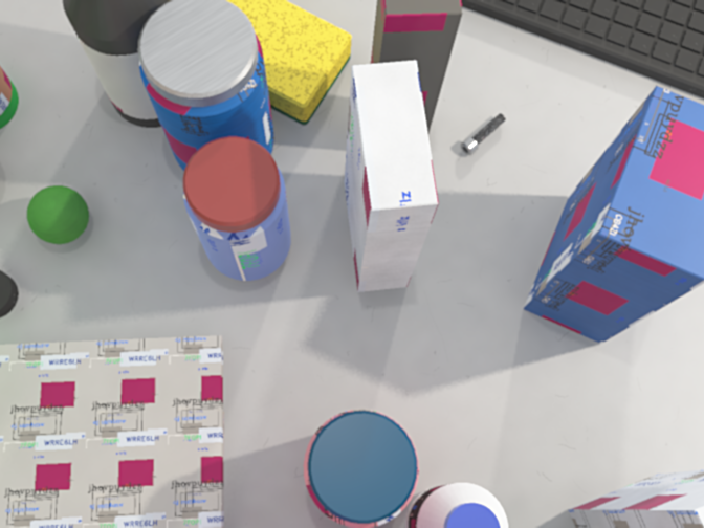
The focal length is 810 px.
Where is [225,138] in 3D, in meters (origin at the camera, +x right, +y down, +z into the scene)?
(-0.078, -0.077, 0.498)

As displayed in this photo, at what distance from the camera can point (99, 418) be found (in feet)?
1.81

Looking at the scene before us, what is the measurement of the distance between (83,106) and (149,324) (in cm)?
18.6

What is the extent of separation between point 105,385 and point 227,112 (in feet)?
0.69

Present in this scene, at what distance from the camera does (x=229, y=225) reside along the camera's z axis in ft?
1.58

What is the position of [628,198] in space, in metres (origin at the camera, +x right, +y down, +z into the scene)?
(0.150, -0.036, 0.438)

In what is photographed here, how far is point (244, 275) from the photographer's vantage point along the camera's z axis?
1.887 feet

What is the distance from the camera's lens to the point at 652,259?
0.43 meters

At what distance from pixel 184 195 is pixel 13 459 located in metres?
0.22

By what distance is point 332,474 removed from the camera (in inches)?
17.63

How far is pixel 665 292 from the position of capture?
0.46m

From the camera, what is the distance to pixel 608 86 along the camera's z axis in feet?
2.14

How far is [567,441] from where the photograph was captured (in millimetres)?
570

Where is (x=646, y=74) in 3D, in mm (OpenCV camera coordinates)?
(238, -153, 652)

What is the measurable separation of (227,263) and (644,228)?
0.888 feet

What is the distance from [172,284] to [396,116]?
0.23 meters

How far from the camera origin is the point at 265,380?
575 mm

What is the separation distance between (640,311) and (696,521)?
163mm
